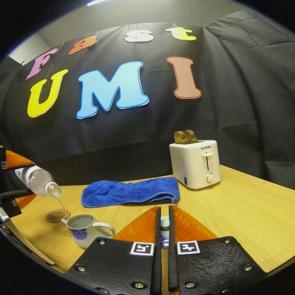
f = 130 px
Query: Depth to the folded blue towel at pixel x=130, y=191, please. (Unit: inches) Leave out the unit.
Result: 16.6
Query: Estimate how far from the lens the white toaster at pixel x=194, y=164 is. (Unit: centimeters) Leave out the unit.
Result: 38.1
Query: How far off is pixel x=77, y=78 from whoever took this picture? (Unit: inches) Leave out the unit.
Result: 23.4
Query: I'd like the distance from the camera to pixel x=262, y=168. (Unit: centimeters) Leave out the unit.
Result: 45.0
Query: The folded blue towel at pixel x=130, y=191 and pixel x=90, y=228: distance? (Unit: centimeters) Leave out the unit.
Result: 25.9
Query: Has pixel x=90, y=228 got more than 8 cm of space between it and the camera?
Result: yes
